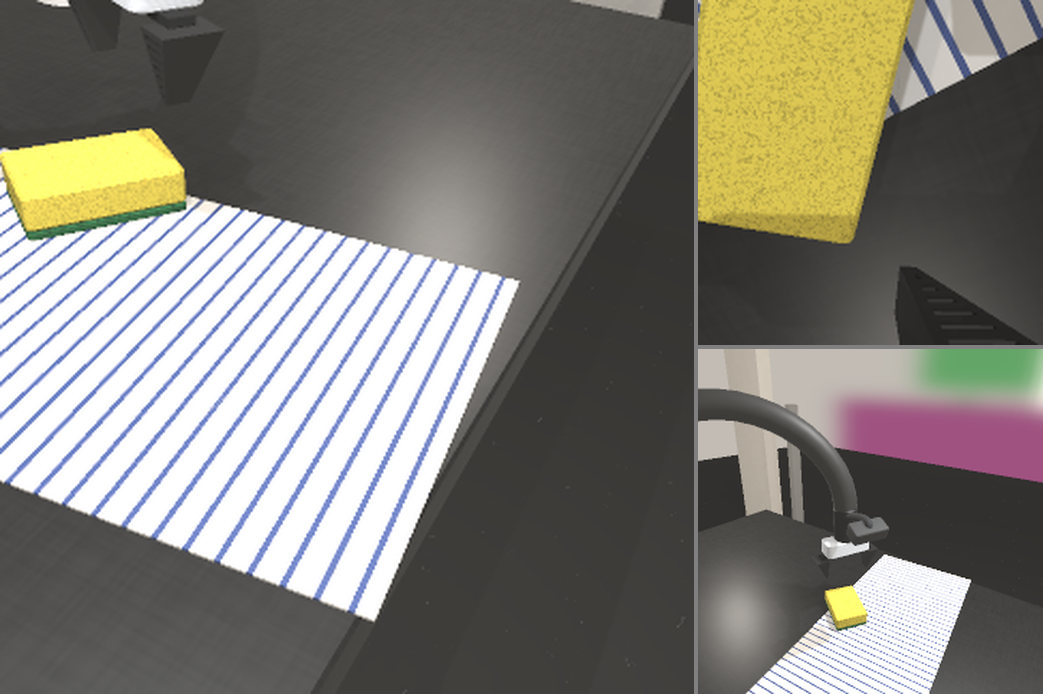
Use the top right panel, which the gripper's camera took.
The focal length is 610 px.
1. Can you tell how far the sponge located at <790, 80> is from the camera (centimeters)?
19.3 cm
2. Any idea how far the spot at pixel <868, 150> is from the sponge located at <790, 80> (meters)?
0.036 m
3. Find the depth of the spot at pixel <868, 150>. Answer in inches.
8.2 in
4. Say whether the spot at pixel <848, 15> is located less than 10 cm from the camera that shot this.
nope
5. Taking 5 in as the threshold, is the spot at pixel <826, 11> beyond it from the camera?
yep
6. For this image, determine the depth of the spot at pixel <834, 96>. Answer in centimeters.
19.7 cm
